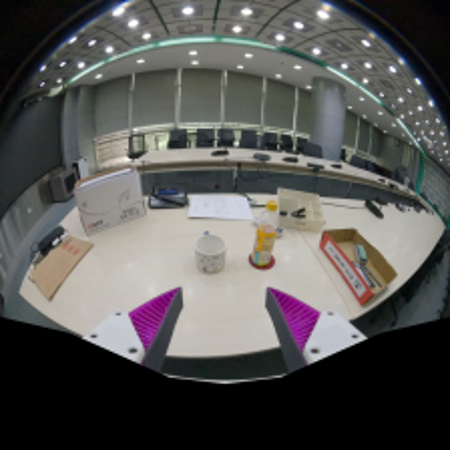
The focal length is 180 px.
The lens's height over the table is forty centimetres.
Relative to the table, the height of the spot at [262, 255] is five centimetres.
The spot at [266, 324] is zero centimetres above the table.
